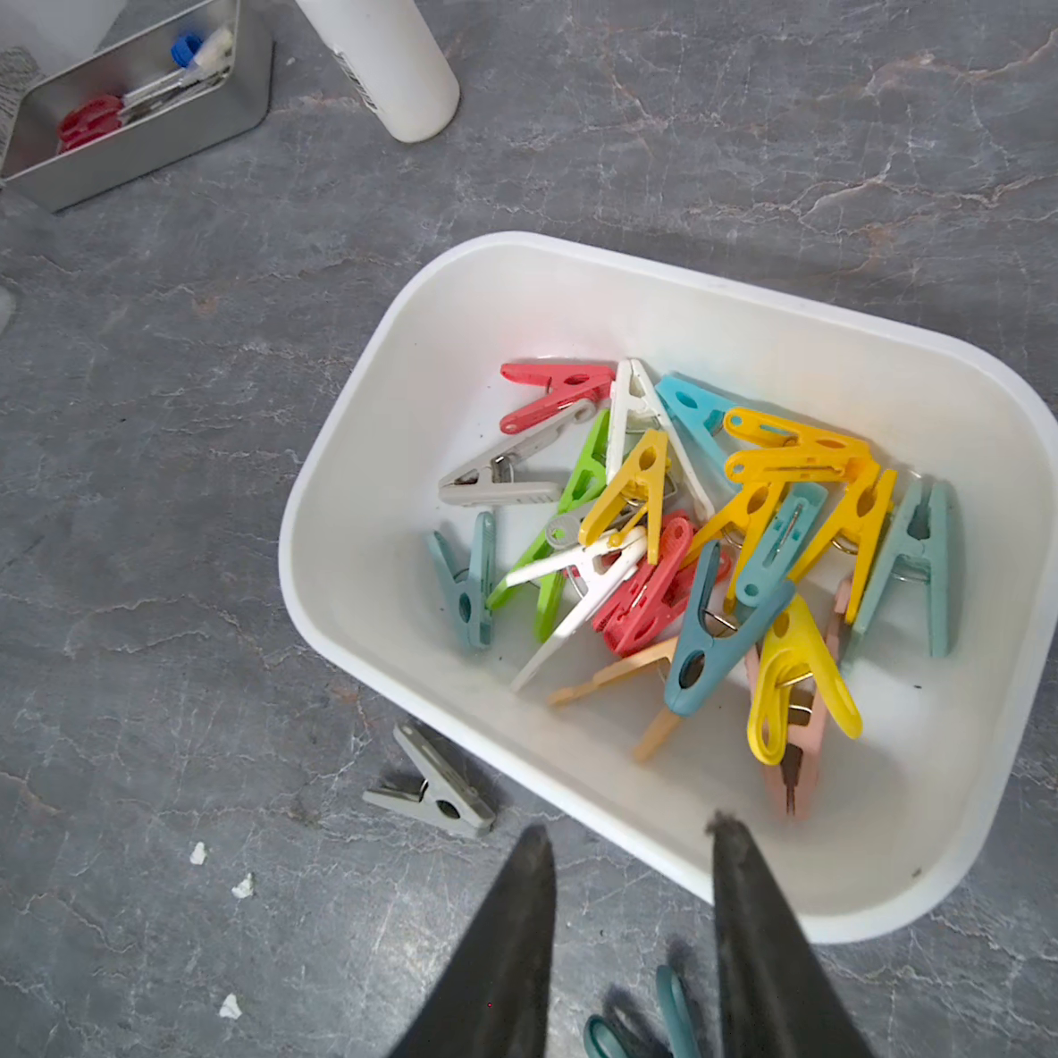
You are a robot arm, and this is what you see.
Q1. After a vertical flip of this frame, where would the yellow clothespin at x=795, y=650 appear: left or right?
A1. right

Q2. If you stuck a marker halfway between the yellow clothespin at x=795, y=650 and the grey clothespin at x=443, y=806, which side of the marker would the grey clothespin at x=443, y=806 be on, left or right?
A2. left

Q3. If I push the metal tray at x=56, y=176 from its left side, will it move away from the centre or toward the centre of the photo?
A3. toward the centre

